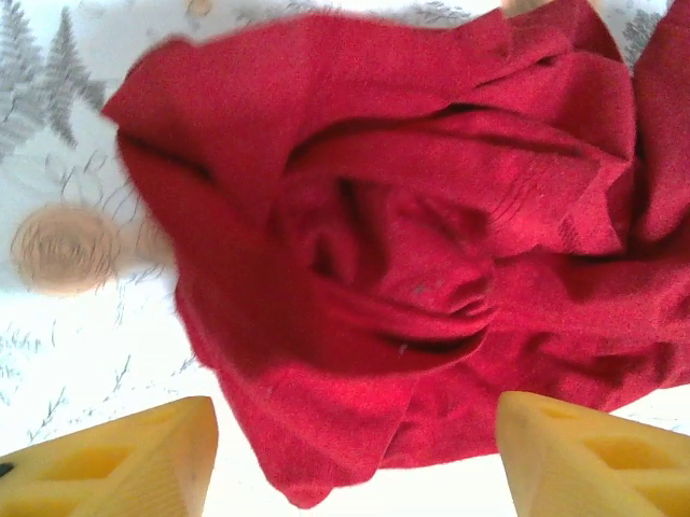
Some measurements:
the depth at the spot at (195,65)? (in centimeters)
13.5 centimeters

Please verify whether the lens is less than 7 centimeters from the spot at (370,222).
No

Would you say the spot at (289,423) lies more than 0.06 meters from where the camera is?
Yes

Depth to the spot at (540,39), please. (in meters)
0.192 meters

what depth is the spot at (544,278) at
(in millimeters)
190 millimeters

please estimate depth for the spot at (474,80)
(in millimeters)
184 millimeters

